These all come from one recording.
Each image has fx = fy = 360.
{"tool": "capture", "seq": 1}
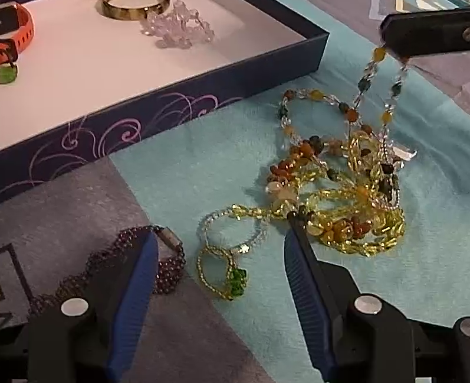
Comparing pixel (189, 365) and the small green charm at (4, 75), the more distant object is the small green charm at (4, 75).
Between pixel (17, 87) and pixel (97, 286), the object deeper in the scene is pixel (17, 87).
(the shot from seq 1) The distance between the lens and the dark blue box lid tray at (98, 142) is 16.3 cm.
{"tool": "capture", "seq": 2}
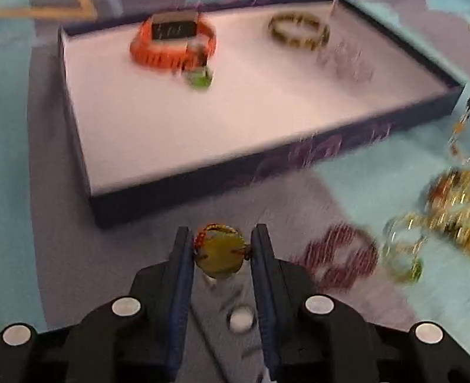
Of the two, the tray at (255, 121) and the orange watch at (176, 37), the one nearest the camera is the tray.
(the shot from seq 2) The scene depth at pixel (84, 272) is 16.3 cm.
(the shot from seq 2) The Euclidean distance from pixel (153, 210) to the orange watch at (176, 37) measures 17.9 cm.
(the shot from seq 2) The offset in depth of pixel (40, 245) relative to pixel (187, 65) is -9.5 cm.
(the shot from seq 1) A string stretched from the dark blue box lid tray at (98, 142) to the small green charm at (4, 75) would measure 9.9 cm.
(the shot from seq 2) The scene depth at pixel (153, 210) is 18.4 cm.
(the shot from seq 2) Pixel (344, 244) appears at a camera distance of 18.9 cm.
